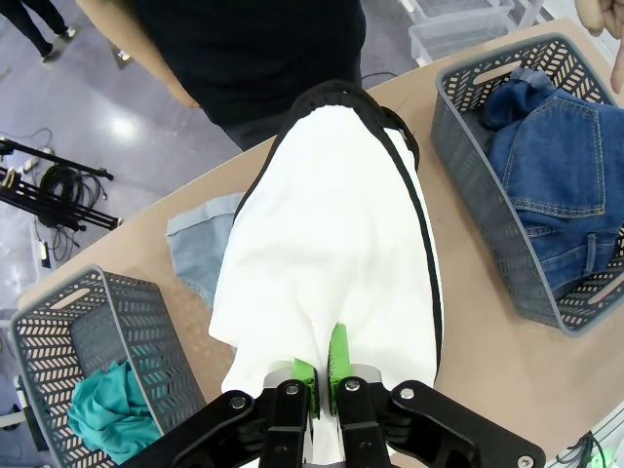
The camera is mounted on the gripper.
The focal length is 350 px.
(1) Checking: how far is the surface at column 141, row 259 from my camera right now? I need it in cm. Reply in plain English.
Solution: The camera sees the surface at column 141, row 259 at a depth of 47.6 centimeters.
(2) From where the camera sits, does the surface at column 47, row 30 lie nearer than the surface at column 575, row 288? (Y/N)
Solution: N
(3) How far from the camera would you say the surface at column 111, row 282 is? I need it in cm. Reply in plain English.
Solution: In this image, the depth of the surface at column 111, row 282 is roughly 35.3 centimeters.
